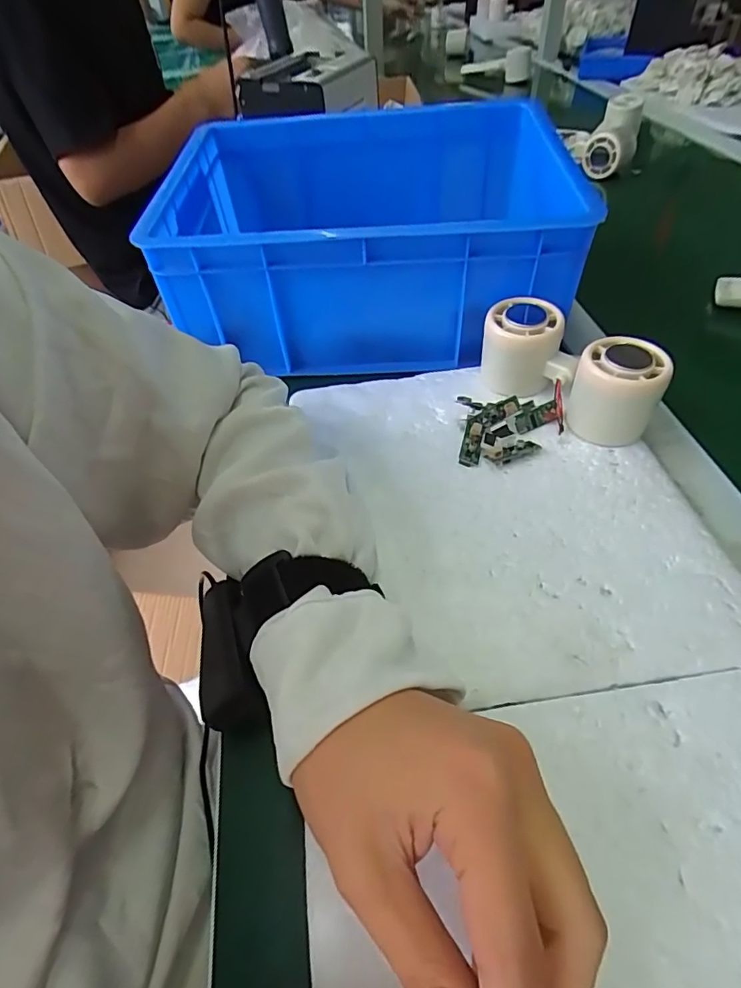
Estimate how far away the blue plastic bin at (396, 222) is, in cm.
48.1
